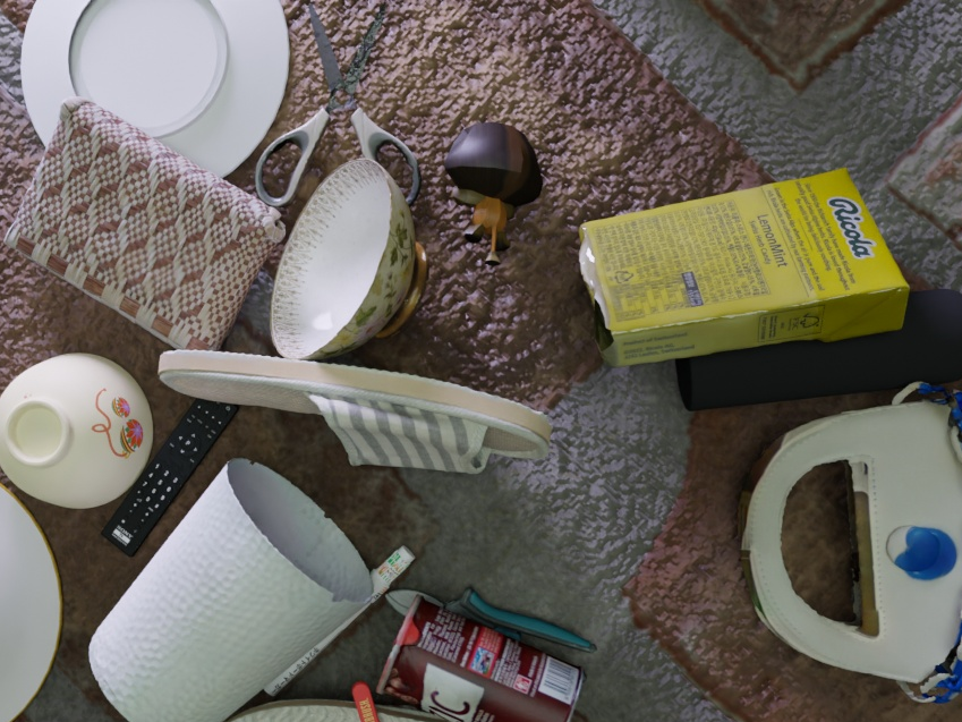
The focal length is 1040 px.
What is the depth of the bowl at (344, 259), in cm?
70.7
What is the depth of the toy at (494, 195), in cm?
71.0
